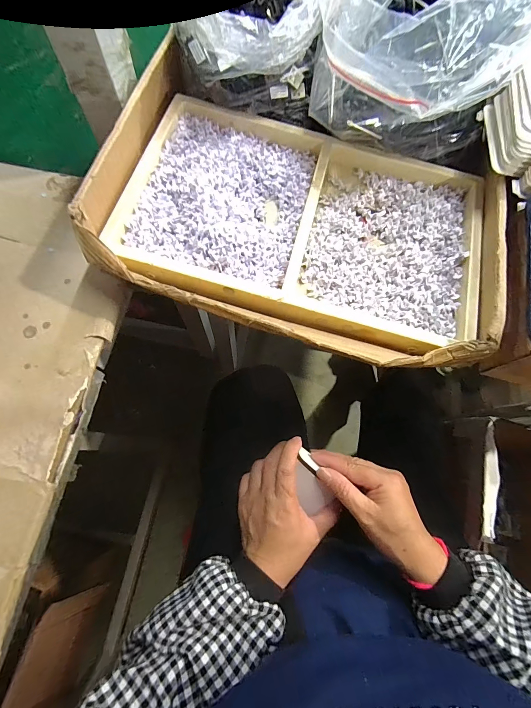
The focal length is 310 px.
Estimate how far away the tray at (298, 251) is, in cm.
28.3
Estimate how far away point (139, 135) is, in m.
0.25
